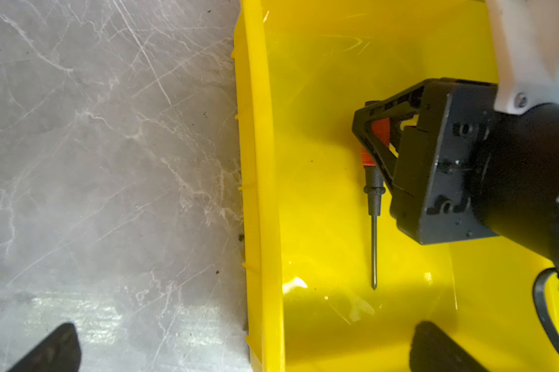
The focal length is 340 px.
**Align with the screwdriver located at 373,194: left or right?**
That's right.

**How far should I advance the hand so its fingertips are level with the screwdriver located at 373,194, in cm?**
It's 14.5 centimetres.

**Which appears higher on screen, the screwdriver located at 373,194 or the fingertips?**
In the photo, the screwdriver located at 373,194 appears higher than the fingertips.

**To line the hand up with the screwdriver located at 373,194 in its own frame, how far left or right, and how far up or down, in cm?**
You'd move 9.0 centimetres to the right and 5.1 centimetres down.

